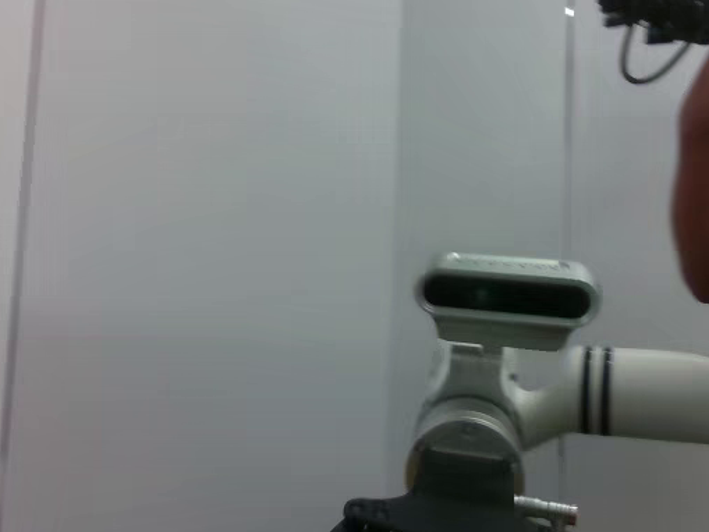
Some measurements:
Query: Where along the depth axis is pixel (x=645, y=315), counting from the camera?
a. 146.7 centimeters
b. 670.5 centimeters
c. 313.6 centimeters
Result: a.
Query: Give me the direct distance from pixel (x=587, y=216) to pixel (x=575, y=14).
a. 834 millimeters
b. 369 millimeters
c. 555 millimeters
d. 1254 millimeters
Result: b.
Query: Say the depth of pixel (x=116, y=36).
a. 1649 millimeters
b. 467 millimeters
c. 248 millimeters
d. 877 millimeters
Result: d.
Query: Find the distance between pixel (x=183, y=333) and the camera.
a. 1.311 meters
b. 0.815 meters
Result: b.
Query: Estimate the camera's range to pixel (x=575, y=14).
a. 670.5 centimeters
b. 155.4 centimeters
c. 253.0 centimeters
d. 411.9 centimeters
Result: b.
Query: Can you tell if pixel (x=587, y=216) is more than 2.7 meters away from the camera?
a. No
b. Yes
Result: a.
